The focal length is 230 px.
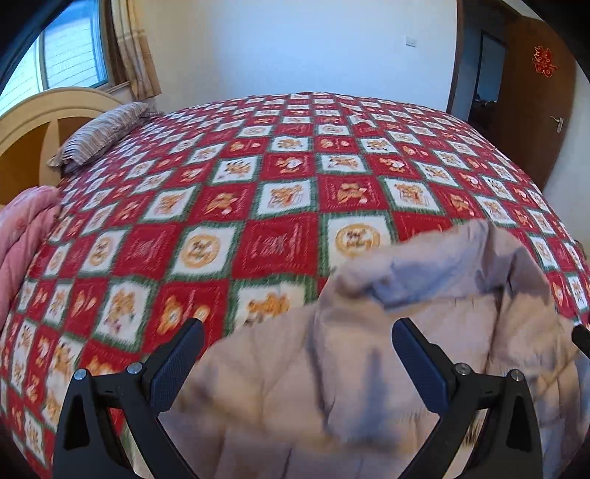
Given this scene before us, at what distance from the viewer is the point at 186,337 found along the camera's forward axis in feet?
0.280

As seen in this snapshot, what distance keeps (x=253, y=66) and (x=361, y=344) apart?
191.6cm

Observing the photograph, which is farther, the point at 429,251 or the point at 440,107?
the point at 440,107

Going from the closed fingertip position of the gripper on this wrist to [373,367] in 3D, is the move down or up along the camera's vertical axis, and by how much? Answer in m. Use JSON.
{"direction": "down", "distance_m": 0.035}

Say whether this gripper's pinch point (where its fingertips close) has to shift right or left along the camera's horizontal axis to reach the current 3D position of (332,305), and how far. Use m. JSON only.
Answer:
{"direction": "right", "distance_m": 0.022}

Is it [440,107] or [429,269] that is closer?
[429,269]

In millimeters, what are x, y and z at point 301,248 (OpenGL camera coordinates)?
(5, 6, -255)

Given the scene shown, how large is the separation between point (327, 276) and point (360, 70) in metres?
1.855

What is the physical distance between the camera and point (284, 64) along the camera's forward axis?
1.277m

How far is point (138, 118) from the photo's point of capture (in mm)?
784

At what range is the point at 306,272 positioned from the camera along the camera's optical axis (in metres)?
0.235

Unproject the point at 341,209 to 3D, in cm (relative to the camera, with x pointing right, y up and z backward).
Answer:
(5.8, 5.8, -29.1)

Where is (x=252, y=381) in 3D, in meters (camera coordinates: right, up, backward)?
(-0.031, -0.087, -0.136)

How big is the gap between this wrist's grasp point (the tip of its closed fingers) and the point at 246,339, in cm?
6.8

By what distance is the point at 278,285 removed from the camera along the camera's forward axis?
22.8cm

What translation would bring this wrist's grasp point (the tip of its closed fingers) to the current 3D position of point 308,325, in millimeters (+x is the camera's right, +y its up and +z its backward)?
(9, -21, -41)

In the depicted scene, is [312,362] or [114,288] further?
[114,288]

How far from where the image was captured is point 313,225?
0.904 ft

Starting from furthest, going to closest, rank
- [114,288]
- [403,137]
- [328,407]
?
1. [403,137]
2. [114,288]
3. [328,407]

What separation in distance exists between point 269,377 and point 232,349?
0.041 metres

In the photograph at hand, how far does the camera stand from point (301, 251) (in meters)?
0.252

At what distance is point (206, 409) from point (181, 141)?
25.55 inches

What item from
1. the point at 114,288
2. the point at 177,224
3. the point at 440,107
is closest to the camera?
the point at 114,288

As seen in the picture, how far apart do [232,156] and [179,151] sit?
0.620 ft

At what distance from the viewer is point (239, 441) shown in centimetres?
10.3

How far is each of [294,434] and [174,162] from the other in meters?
0.530

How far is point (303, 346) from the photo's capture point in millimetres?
157
